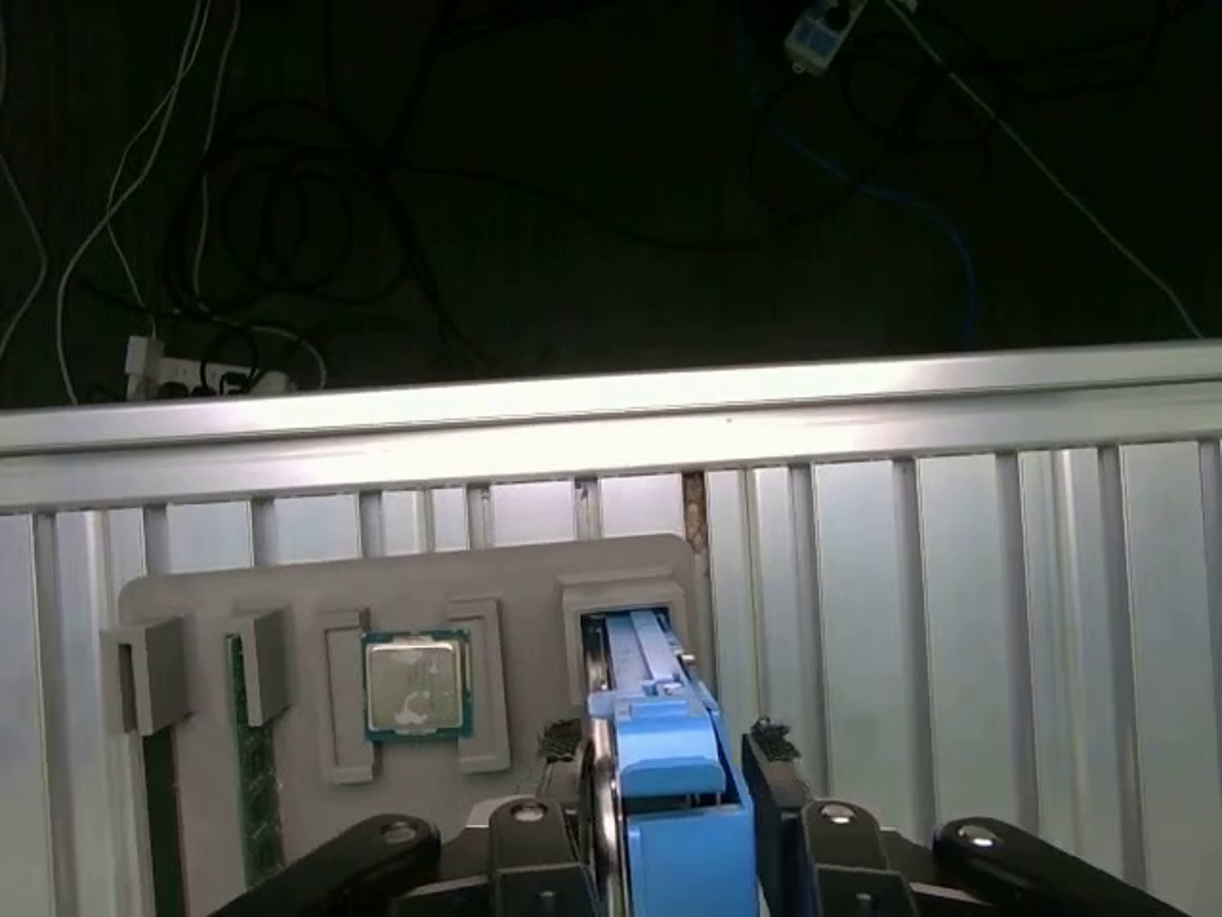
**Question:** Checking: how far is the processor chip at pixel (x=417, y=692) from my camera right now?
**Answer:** 257 mm.

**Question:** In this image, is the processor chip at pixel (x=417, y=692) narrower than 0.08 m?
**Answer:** Yep.

